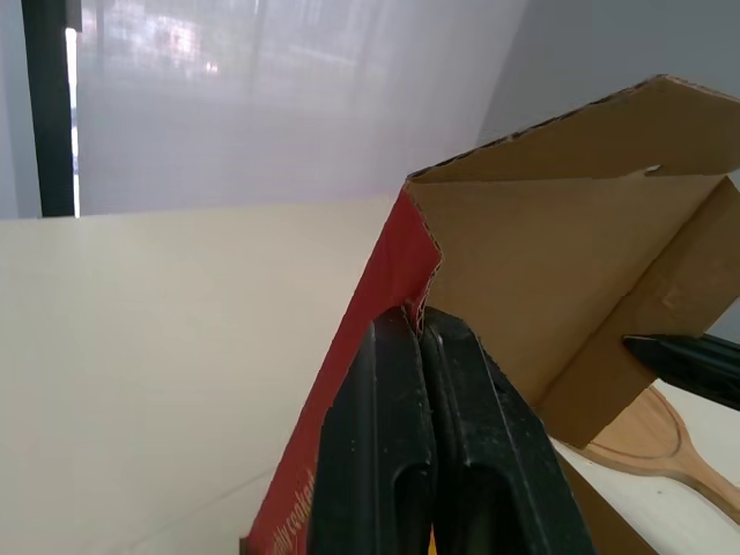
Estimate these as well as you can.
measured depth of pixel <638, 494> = 385mm
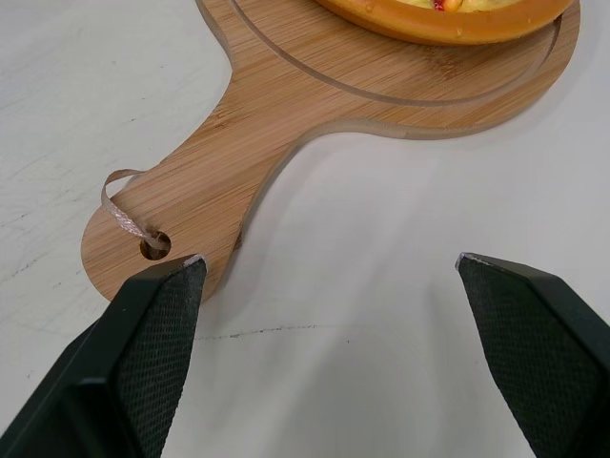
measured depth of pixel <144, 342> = 65mm
